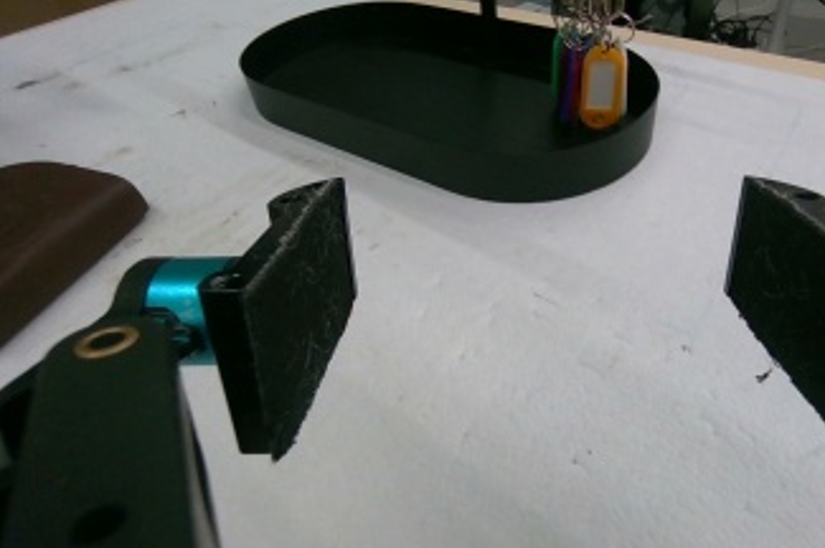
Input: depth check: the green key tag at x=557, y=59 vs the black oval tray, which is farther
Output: the black oval tray
